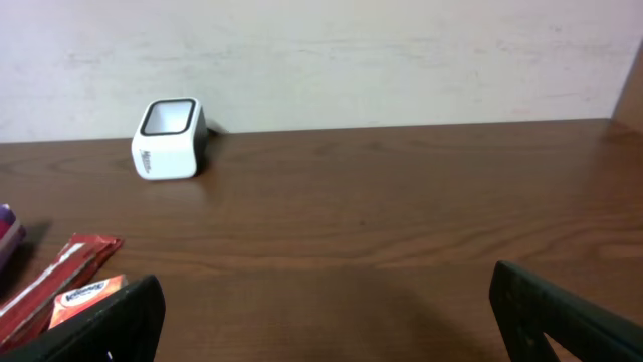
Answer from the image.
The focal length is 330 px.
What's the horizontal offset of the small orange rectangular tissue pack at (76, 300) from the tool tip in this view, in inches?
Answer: left 7.8 in
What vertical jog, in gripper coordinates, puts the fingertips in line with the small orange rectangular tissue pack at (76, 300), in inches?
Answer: down 5.0 in
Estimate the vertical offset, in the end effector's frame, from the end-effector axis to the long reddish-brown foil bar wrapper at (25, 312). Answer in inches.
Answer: down 5.4 in
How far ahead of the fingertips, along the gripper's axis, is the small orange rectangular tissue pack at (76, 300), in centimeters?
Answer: 12.5 cm
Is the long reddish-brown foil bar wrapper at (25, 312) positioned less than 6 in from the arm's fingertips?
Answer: no
